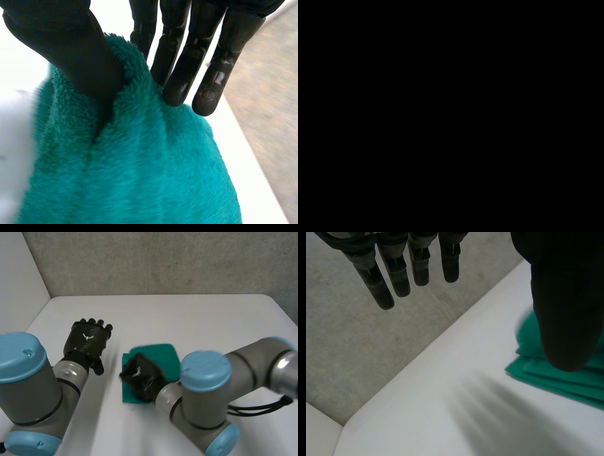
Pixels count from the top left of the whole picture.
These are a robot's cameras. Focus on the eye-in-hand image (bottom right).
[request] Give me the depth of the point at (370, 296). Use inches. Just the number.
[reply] 24.6
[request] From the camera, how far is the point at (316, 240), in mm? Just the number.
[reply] 548
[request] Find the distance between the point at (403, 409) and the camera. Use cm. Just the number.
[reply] 45.2
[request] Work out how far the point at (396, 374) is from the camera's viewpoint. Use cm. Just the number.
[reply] 70.0
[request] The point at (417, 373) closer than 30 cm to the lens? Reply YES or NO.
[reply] NO.
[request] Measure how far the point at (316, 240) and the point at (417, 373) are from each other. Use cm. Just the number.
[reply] 50.4
